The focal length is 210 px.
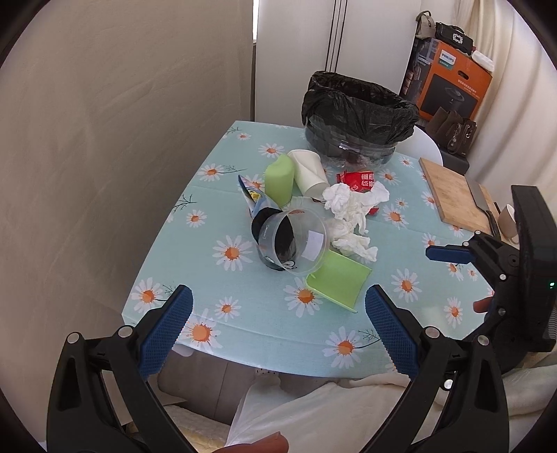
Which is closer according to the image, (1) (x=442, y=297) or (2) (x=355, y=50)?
(1) (x=442, y=297)

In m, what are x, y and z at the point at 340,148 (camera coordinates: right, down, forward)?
(0.131, -0.163, 0.413)

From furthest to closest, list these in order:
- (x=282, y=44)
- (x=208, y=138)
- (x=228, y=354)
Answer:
(x=282, y=44) > (x=208, y=138) > (x=228, y=354)

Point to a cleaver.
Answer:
(484, 202)

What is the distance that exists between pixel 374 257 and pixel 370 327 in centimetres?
10.8

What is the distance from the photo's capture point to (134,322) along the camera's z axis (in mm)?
253

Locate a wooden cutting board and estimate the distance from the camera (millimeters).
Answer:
[453,193], 456 millimeters

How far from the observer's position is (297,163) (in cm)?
39.0

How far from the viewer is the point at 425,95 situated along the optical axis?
832mm

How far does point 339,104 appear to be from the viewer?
0.34 m

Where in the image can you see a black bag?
(359,118)

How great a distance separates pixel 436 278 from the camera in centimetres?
32.5

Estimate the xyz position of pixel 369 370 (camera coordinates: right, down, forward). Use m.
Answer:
(0.131, 0.205, 0.235)

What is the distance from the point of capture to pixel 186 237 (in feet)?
1.14

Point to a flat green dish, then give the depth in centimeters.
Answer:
[338, 279], 30.2 centimeters

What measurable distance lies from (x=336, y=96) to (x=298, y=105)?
1.19 metres

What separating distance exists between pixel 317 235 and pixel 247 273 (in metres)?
0.12

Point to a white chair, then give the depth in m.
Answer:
(426, 146), 0.572 m

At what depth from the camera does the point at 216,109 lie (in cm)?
85.6

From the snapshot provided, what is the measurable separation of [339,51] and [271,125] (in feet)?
3.18

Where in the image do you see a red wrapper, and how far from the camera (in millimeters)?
(359,179), 436 millimeters

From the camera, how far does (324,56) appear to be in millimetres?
1020

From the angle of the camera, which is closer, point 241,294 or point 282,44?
point 241,294
